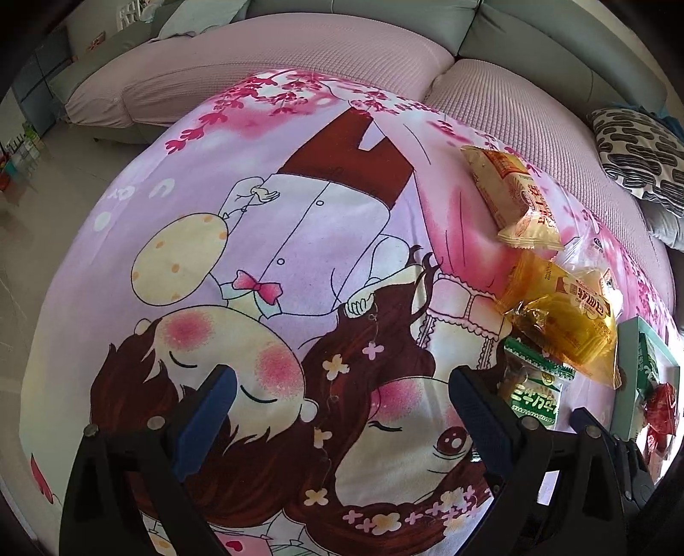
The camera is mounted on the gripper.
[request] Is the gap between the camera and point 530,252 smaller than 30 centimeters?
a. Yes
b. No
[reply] a. Yes
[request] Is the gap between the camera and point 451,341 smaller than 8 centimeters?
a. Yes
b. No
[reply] b. No
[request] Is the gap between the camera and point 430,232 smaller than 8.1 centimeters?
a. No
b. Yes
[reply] a. No
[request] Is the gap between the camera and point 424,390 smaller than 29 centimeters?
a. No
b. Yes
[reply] b. Yes
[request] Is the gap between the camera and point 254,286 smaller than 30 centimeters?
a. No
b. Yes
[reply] b. Yes
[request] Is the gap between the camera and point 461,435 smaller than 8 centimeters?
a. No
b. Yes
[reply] a. No
